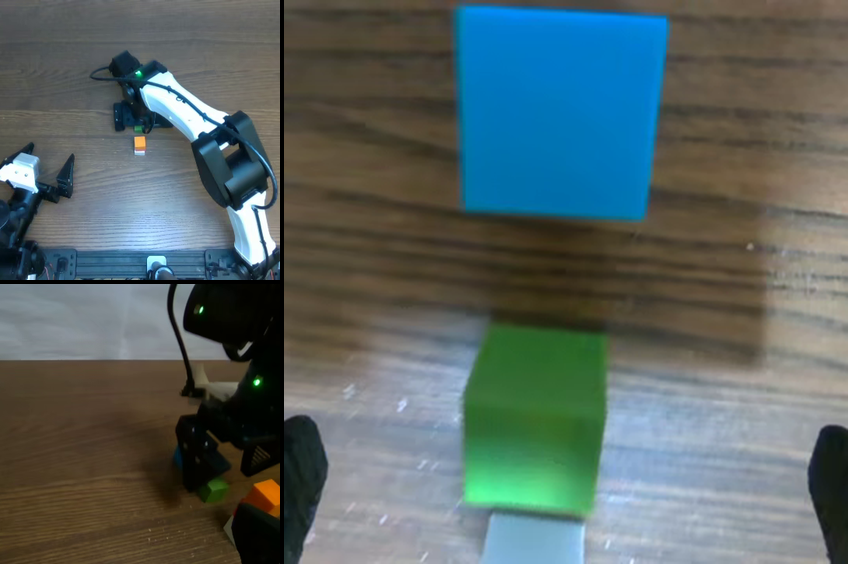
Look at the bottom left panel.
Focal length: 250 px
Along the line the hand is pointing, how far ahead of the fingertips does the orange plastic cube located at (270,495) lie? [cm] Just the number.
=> 12.7
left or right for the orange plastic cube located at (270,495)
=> right
